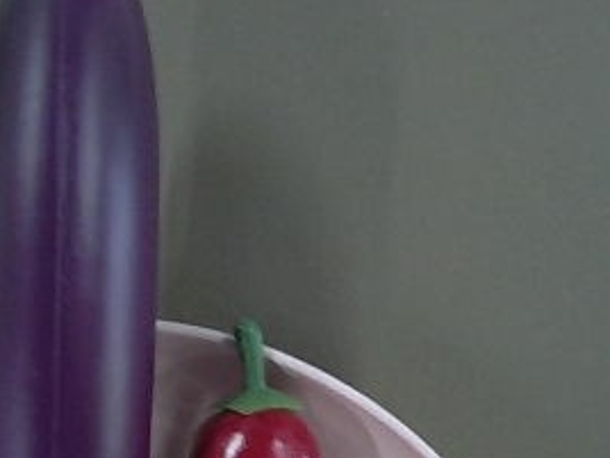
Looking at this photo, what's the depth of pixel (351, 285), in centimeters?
It's 28.7 centimeters away.
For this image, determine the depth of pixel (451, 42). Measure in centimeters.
Its depth is about 30.8 centimeters.
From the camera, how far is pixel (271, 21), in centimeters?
About 31.1 centimeters.
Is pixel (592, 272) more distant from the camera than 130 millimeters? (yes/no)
yes
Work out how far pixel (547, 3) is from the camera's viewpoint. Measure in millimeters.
Roughly 311 millimeters.
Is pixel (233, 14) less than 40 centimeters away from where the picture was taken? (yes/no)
yes
